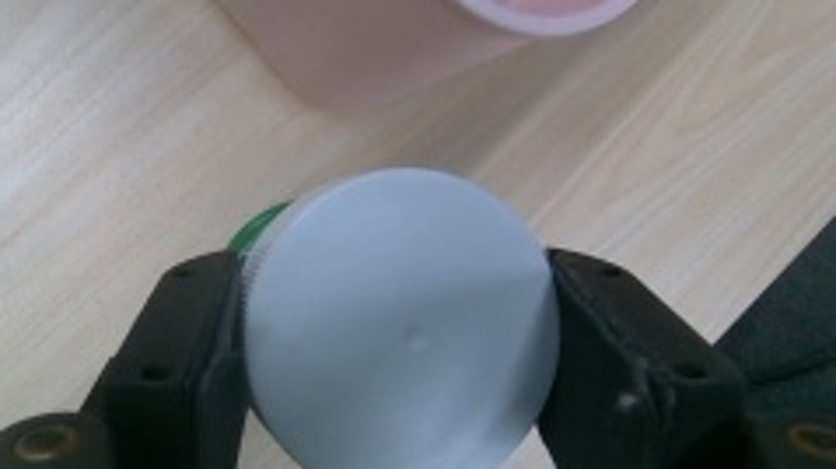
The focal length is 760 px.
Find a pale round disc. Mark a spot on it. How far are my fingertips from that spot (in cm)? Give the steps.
Where the fingertips would meet: pixel (383, 313), depth: about 11.4 cm
Pale round disc: pixel (397, 313), depth: about 9.2 cm
Ahead = object depth - fingertip depth = 9.2 - 11.4 = -2.2 cm
Right of the fingertips: about 0.0 cm
Down from the fingertips: about -0.1 cm
Distance = sqrt(ahead^2 + right^2 + down^2) = sqrt((-2.2)^2 + 0.0^2 + (-0.1)^2) = 2.2 cm
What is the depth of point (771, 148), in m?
0.283
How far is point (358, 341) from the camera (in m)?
0.091
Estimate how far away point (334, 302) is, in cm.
9.1
